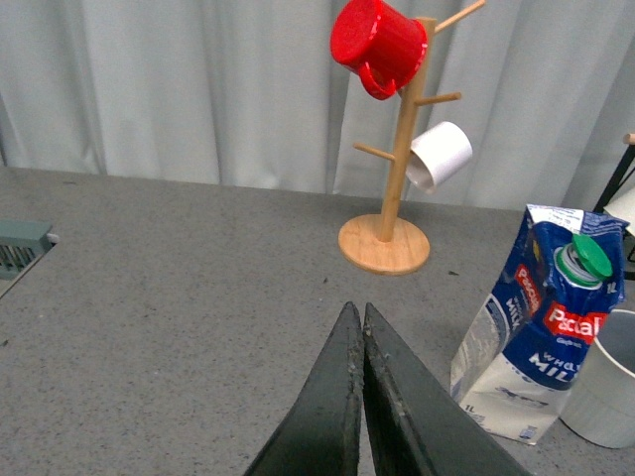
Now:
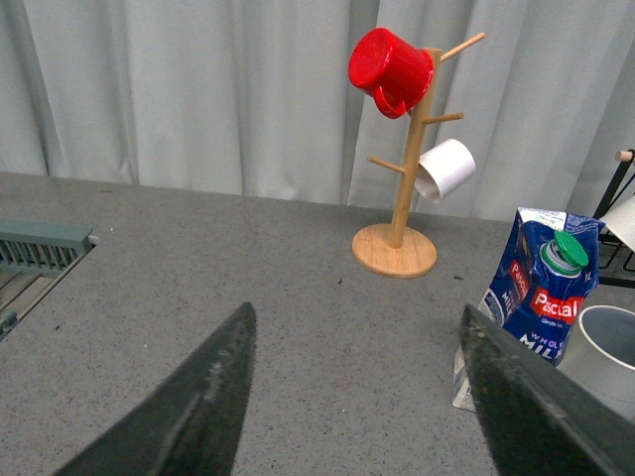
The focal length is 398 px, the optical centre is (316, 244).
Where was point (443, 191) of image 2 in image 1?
[436, 180]
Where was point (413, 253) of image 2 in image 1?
[404, 247]
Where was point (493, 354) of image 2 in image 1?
on the gripper
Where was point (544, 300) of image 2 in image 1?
[560, 317]
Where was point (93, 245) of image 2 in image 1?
[53, 244]
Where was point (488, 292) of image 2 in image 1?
[490, 297]
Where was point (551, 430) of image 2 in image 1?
on the gripper
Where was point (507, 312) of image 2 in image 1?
[513, 323]
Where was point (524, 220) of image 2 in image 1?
[535, 220]
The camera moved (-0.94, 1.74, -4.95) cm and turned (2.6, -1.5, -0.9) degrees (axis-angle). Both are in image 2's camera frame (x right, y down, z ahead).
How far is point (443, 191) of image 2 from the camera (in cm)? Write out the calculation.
Match in image 1: (436, 180)
Lens distortion: small
With the camera's turn undone = (436, 180) rotated by (-2.6, 1.5, 0.9) degrees = (448, 200)
Disparity in y = 200 - 191 = 9 px, too small to triangulate
Estimated depth ≈ 53.0 cm
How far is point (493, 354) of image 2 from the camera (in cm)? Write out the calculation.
Match in image 1: it moves with the camera, so can't triangulate
Estimated depth ≈ 8.1 cm
